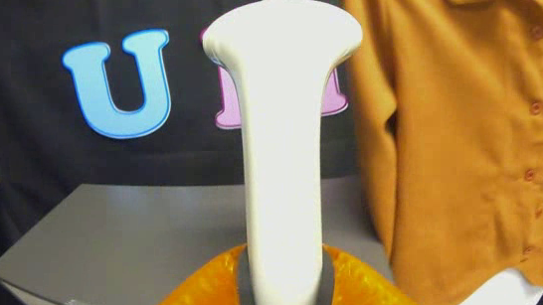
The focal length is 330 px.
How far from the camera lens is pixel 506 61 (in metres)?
0.274

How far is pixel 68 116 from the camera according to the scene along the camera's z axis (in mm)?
839

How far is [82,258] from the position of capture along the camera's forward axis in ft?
1.233

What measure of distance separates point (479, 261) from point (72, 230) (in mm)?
599

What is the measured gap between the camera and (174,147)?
35.25 inches

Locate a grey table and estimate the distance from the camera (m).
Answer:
[142,234], 0.428 m

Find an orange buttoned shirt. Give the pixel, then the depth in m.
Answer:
(489,106), 0.297 m

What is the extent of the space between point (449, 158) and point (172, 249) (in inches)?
14.00

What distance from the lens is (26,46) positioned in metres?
0.736

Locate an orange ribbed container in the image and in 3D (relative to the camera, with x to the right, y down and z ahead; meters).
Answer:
(366, 295), at (0.031, 0.057, 0.098)

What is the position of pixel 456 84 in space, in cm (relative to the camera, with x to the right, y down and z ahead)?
(19.4, -7.5, 29.4)

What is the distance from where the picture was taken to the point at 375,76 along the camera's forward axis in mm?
309

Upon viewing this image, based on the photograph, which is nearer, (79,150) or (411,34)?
(411,34)

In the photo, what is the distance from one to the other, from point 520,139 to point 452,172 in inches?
4.00

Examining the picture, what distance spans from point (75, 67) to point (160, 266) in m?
0.730

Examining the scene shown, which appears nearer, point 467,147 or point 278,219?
point 278,219

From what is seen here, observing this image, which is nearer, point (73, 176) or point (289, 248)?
point (289, 248)

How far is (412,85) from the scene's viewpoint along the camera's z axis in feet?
0.985

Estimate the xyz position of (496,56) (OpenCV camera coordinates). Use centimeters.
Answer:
(24.3, -11.0, 27.5)

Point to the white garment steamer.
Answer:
[281, 134]

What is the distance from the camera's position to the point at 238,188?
20.76 inches
